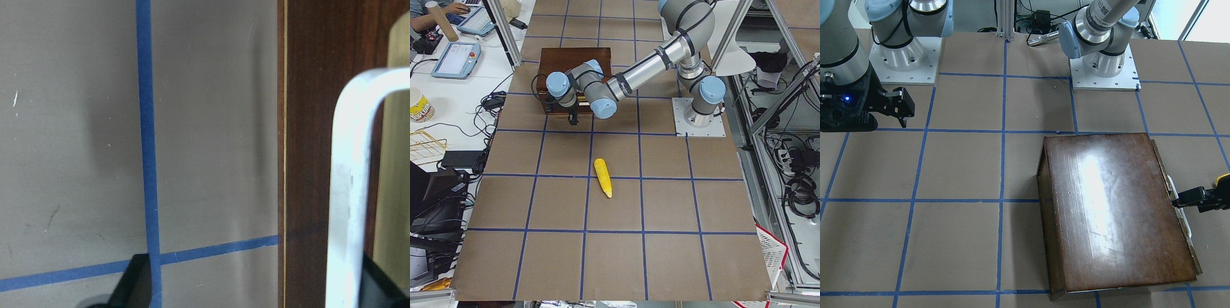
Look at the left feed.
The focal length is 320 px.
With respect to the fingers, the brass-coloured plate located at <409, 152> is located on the right.
